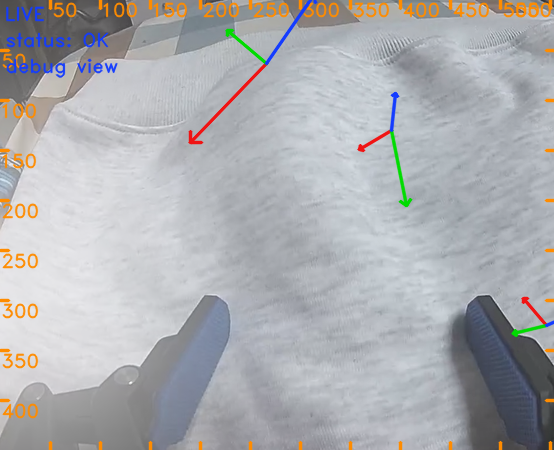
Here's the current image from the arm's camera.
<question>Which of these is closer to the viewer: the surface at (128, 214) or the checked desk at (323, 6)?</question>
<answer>the surface at (128, 214)</answer>
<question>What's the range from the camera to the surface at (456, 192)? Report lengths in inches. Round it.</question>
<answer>4 in</answer>
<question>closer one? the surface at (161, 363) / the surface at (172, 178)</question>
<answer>the surface at (161, 363)</answer>
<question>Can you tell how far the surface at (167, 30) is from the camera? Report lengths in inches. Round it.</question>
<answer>13 in</answer>
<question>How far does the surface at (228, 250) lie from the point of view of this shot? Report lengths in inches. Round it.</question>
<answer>4 in</answer>
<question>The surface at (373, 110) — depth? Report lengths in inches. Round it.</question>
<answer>5 in</answer>
